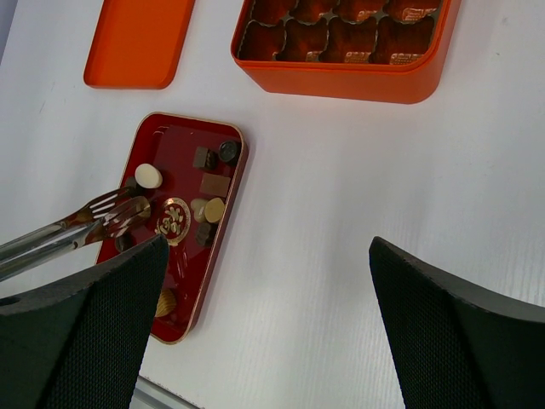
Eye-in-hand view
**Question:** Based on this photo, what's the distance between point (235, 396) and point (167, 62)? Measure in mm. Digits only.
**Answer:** 402

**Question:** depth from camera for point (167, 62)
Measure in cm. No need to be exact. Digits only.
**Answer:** 43

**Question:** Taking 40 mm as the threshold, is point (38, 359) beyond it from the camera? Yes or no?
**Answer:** yes

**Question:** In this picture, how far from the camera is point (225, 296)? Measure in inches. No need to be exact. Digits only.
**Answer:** 13

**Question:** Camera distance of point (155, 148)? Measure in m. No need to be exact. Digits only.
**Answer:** 0.42

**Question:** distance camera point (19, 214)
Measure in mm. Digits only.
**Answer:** 547

